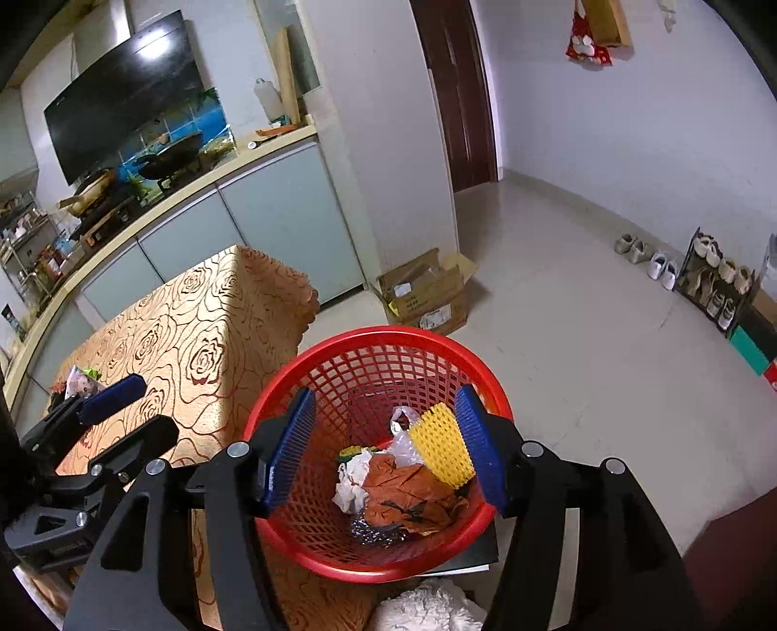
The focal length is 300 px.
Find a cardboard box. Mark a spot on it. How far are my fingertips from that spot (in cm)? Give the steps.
Where the fingertips would meet: pixel (389, 401), depth ≈ 12.9 cm
Cardboard box: pixel (422, 294), depth ≈ 95.5 cm
Forward = object depth − fingertip depth = 95.5 − 12.9 = 82.6 cm
Right of the fingertips ≈ 11.3 cm
Down from the fingertips ≈ -11.4 cm
Total distance = √(forward² + right² + down²) = √(82.6² + 11.3² + (-11.4)²) = 84.1 cm
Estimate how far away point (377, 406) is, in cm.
30.7
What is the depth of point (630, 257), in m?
1.099
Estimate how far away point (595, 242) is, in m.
1.262
